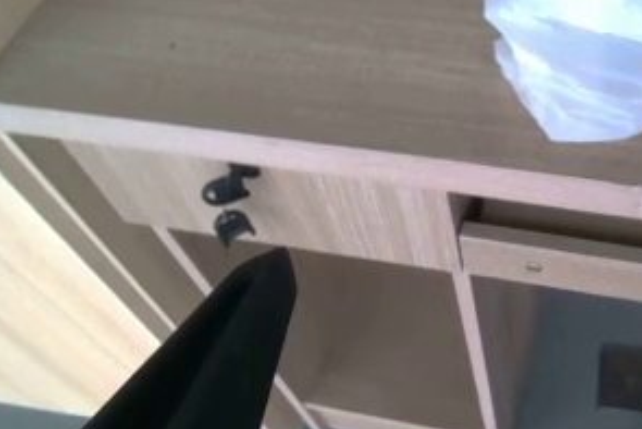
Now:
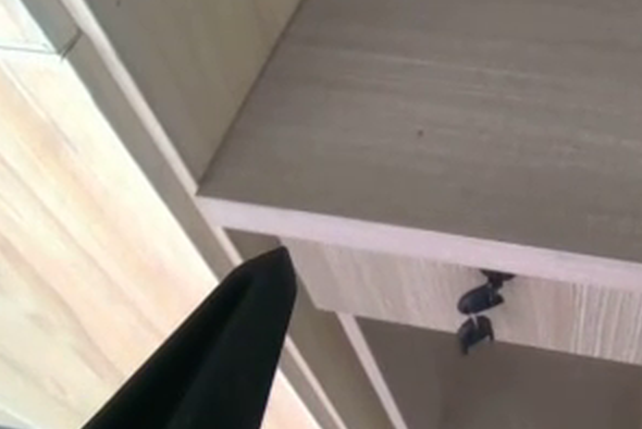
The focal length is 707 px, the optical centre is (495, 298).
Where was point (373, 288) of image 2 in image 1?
[157, 192]
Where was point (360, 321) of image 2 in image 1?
[174, 234]
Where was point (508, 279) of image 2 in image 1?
[257, 174]
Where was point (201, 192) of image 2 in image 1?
out of view
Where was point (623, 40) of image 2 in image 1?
out of view
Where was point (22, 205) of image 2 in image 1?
out of view
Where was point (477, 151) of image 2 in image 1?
[217, 59]
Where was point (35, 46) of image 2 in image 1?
out of view
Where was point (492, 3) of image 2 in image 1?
out of view
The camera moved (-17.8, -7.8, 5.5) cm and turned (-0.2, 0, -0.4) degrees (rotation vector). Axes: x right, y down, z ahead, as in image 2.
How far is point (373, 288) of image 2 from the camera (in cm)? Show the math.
Same point in image 1: (157, 192)
Lens distortion: small
Corrected for the turn = (157, 192) rotated by (0.2, 0, 0.4) degrees = (158, 187)
Disparity in x = 158 - 373 = -215 px
Pixels from centre = 158 - 495 = -337 px
Depth = (focal length * move right - pixels from centre * move ahead) / disparity = (707 * (-17.8) - (-337) * 5.5) / (-215) = (-12584.6 - (-1853.5)) / (-215) = -10731.1 / (-215) = 49.9 cm
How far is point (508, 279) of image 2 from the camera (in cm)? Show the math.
Same point in image 1: (257, 174)
Lens distortion: small
Corrected for the turn = (257, 174) rotated by (0.2, 0, 0.4) degrees = (258, 170)
Disparity in x = 258 - 508 = -250 px
Pixels from centre = 258 - 495 = -237 px
Depth = (focal length * move right - pixels from centre * move ahead) / disparity = (707 * (-17.8) - (-237) * 5.5) / (-250) = (-12584.6 - (-1303.5)) / (-250) = -11281.1 / (-250) = 45.1 cm
